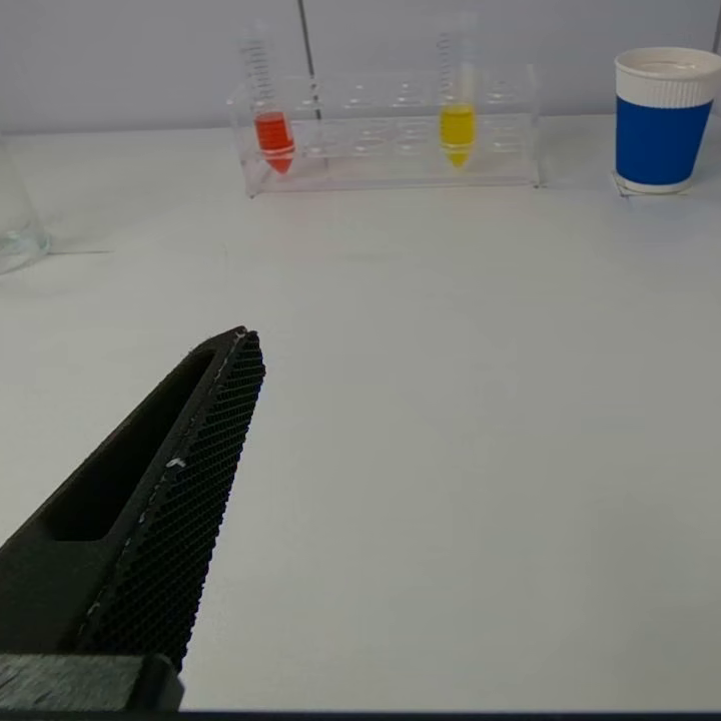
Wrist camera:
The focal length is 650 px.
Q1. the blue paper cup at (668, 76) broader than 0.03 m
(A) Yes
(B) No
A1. (A)

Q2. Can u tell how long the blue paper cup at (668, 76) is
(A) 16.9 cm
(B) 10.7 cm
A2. (B)

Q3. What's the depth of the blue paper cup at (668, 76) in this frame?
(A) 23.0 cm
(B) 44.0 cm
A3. (B)

